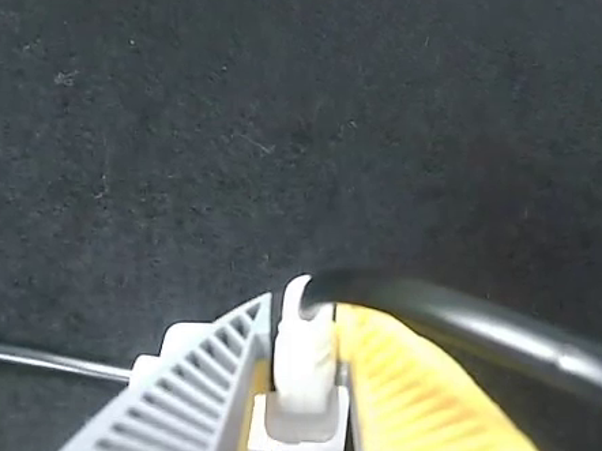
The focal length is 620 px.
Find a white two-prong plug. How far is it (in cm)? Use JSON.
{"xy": [304, 375], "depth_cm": 11.5}
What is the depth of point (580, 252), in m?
0.20
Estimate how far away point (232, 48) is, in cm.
21.9
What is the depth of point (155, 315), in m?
0.17
